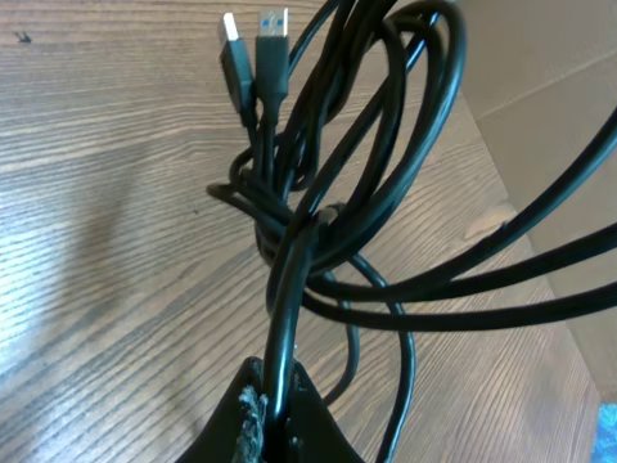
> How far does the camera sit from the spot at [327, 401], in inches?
13
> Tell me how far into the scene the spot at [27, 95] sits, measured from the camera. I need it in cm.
25
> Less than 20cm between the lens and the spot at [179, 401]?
no
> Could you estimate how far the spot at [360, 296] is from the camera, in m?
0.12
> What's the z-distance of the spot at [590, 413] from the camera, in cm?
77
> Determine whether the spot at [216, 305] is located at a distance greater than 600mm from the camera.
no
